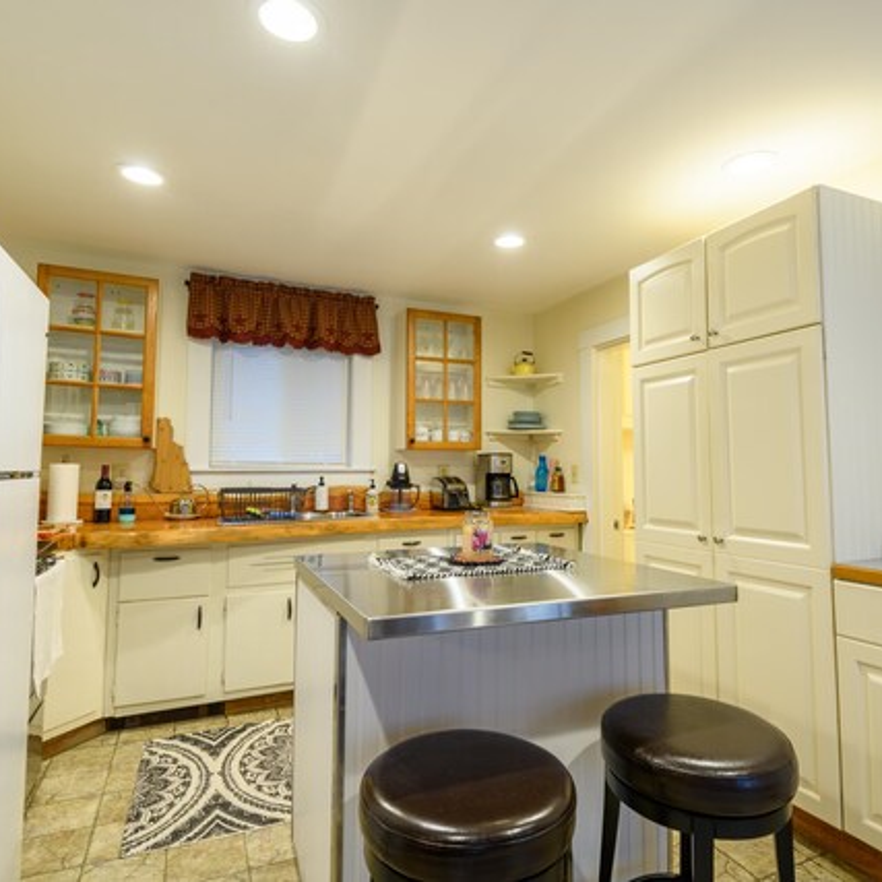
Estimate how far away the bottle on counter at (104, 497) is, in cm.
303.7
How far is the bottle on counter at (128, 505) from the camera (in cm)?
309.8
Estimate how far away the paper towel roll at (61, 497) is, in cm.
283.6
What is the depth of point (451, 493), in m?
3.90
